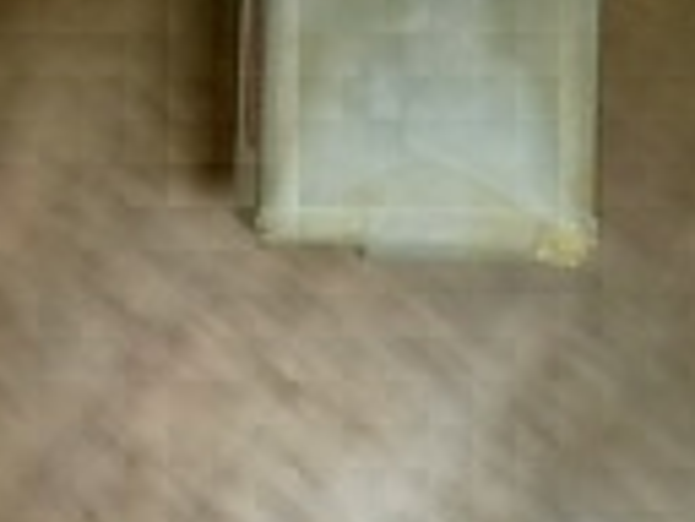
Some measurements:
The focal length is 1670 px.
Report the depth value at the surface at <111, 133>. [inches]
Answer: 9 in
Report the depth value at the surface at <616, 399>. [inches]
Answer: 9 in
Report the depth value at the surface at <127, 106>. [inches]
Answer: 9 in
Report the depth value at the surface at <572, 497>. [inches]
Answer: 9 in
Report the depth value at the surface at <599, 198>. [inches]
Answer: 9 in
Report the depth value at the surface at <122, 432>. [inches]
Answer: 9 in
